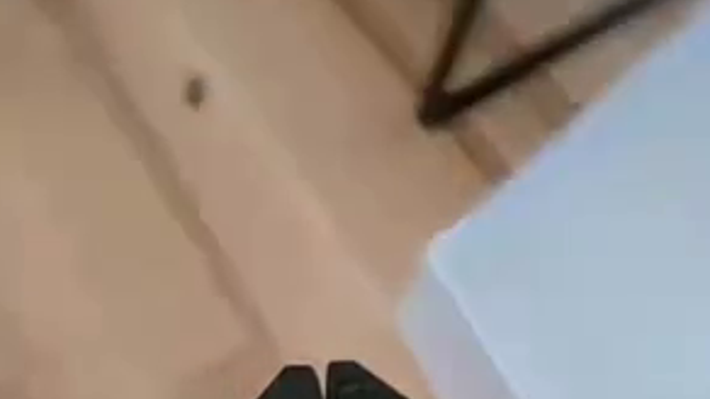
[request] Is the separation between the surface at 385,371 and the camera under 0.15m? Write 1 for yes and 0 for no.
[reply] 0
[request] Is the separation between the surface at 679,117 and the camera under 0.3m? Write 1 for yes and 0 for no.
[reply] 1
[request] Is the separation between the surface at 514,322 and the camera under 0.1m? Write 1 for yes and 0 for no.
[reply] 0
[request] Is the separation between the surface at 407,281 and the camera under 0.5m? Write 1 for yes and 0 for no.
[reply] 1
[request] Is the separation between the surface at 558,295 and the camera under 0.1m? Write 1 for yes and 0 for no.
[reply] 0
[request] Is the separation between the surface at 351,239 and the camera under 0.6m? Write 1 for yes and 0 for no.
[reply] 1
